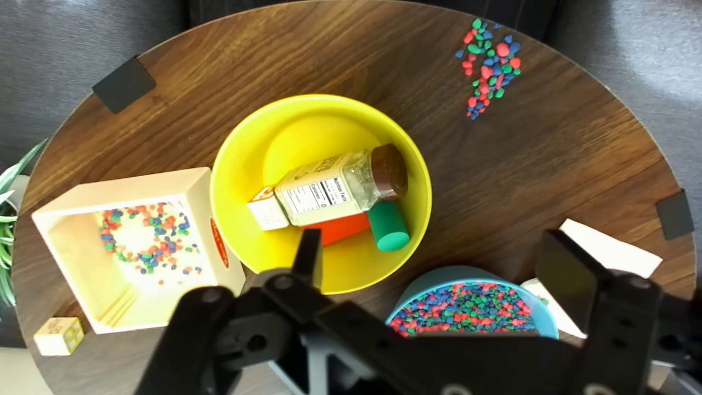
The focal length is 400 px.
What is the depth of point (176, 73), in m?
0.342
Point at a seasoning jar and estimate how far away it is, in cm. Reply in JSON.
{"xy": [332, 188], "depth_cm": 31.9}
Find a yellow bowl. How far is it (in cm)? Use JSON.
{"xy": [308, 128], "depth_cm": 35.5}
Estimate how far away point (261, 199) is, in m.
0.349
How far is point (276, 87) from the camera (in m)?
0.347
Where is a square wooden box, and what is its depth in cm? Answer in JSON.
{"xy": [128, 298], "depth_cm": 40.9}
